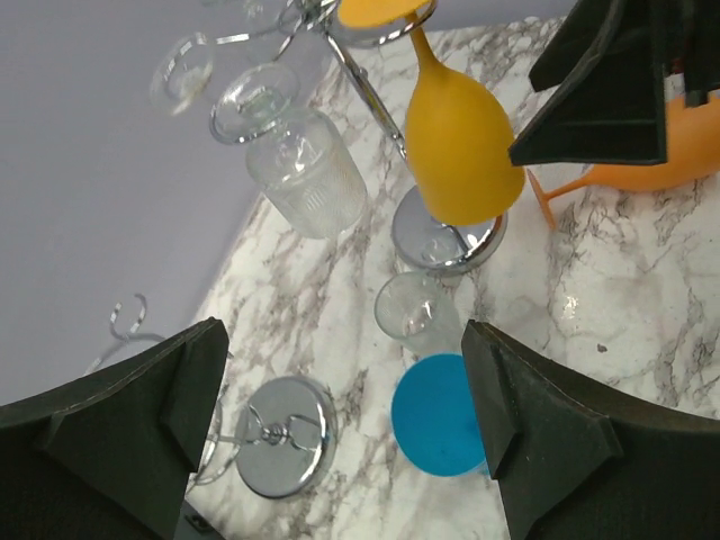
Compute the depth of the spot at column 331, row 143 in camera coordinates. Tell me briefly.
The spot at column 331, row 143 sits 29.4 centimetres from the camera.
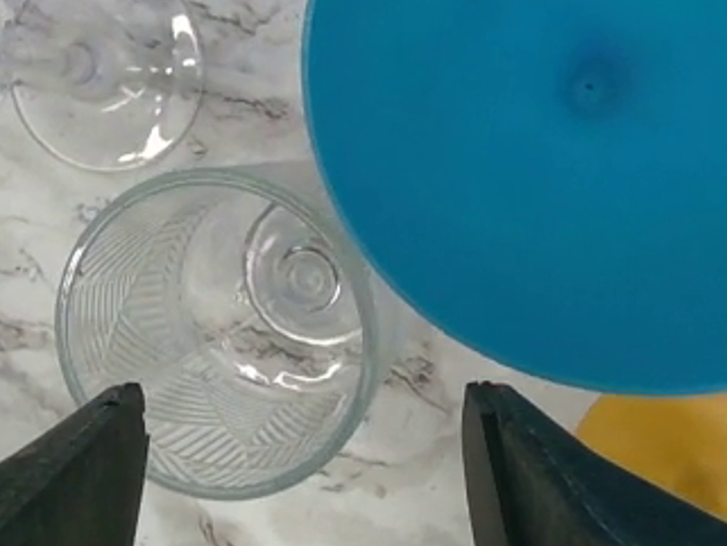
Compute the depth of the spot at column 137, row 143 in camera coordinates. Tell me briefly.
The spot at column 137, row 143 sits 29.2 centimetres from the camera.
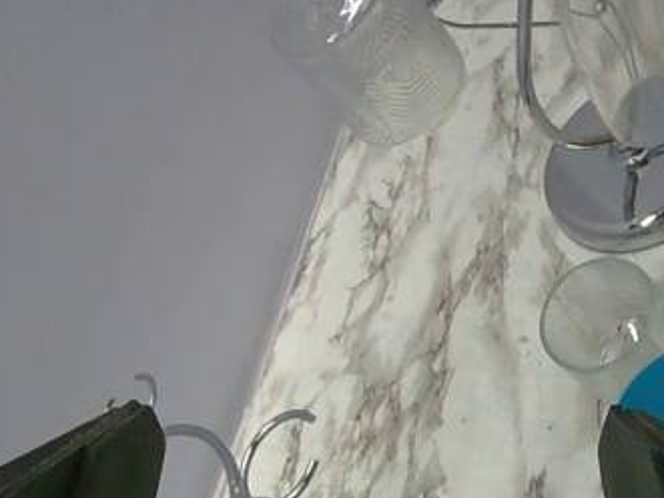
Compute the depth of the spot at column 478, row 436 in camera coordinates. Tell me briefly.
The spot at column 478, row 436 sits 56.0 centimetres from the camera.
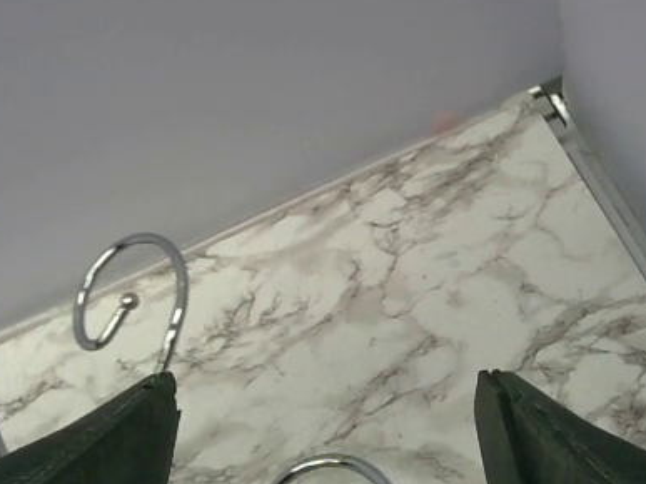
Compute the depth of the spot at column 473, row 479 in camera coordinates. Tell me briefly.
The spot at column 473, row 479 sits 47.4 centimetres from the camera.
